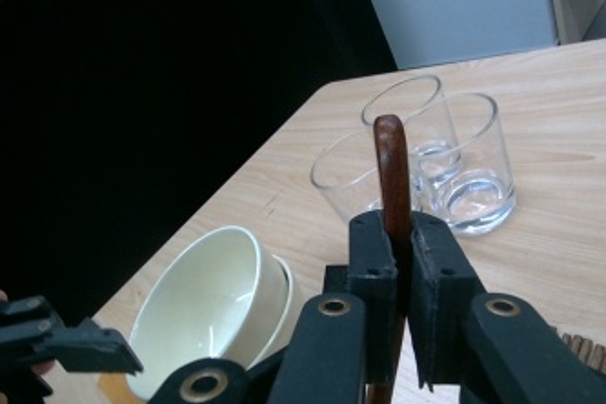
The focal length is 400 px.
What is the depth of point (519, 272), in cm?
26.4
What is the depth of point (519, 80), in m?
0.427
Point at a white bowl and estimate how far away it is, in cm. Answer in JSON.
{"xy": [213, 306], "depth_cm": 30.2}
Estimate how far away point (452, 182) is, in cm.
27.1
